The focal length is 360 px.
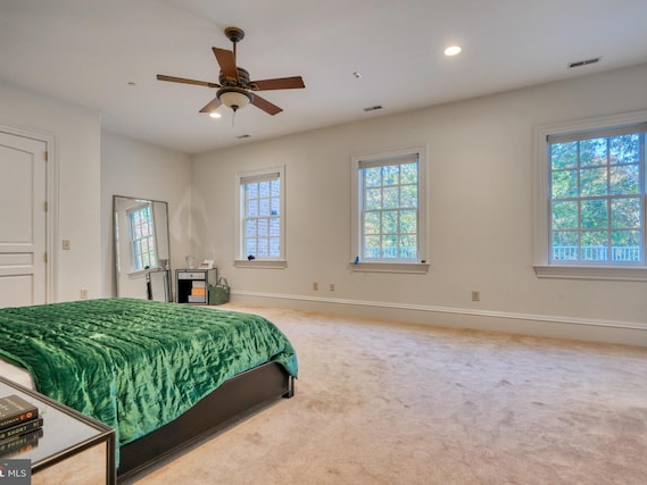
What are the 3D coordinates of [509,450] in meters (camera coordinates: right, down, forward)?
(0.91, 1.02, 1.77)

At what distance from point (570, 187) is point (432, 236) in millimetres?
1527

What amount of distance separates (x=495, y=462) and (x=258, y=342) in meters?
1.34

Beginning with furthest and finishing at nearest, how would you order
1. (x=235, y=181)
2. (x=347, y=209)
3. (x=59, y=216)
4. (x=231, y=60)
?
(x=235, y=181)
(x=347, y=209)
(x=59, y=216)
(x=231, y=60)

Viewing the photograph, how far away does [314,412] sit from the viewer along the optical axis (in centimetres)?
214

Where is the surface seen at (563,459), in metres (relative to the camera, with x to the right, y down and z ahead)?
(1.12, 1.02, 1.70)

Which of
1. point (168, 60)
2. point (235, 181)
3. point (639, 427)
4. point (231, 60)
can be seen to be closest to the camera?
point (639, 427)

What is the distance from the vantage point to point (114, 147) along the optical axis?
17.9 feet

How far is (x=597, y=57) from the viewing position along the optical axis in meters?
3.47

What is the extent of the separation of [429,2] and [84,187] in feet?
14.0

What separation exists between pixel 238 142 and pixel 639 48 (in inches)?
201

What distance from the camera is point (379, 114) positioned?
486 cm

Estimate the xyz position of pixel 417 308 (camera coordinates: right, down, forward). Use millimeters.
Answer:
(1208, 846, 4632)

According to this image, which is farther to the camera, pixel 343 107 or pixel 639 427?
pixel 343 107

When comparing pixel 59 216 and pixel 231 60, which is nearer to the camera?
pixel 231 60

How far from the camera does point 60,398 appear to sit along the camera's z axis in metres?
1.27

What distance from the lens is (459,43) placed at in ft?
10.5

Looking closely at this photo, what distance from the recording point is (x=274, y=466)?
1.63m

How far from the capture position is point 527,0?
2.68 meters

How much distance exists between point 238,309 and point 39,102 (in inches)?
141

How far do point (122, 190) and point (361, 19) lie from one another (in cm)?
448

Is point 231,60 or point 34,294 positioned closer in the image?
point 231,60

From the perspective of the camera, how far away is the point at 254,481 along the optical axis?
1.52 metres
